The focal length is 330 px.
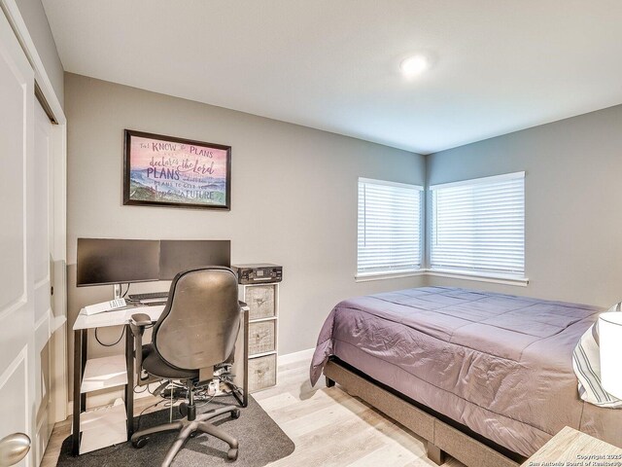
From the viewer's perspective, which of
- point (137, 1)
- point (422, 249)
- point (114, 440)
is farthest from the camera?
point (422, 249)

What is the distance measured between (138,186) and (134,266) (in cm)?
66

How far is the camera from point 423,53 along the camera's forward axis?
83.8 inches

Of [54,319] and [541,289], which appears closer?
[54,319]

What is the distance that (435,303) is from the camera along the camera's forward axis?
9.10 feet

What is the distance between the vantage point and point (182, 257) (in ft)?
8.74

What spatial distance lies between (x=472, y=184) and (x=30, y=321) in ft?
14.0

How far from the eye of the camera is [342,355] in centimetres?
267

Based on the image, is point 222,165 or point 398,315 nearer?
point 398,315

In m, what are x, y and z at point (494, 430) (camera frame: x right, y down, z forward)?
(0.92, 0.99, 1.64)

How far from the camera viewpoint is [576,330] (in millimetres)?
1979

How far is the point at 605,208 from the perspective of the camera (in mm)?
2980

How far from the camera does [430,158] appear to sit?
4.67 m

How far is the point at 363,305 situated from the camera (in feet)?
8.77

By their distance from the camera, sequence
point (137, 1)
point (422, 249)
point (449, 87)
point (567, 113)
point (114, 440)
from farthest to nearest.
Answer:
1. point (422, 249)
2. point (567, 113)
3. point (449, 87)
4. point (114, 440)
5. point (137, 1)

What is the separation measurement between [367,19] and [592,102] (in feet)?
7.74

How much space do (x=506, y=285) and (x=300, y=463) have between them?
3.01 meters

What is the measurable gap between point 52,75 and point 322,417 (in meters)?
2.84

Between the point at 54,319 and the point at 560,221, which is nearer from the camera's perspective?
the point at 54,319

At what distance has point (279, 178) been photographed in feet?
11.1

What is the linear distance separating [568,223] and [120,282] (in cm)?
403

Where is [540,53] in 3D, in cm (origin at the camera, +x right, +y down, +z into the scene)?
(148, -116, 211)

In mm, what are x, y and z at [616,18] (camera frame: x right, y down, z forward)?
(1647, -1155, 1761)
